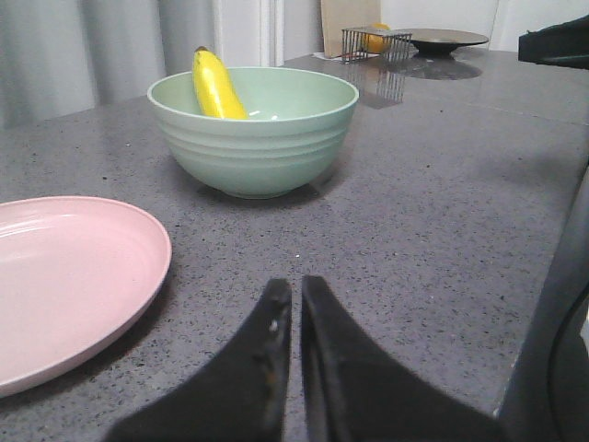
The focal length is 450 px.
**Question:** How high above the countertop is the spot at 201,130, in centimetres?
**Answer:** 8.6 centimetres

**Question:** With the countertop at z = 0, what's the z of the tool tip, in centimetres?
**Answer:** 12.2 centimetres

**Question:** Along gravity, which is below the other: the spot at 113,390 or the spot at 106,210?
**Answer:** The spot at 113,390

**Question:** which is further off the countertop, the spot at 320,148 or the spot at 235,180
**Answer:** The spot at 320,148

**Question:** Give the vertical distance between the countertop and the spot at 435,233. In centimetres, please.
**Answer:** 0.0 centimetres

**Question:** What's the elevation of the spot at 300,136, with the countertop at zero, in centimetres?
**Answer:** 8.0 centimetres

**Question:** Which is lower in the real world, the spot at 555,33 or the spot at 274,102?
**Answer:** The spot at 274,102

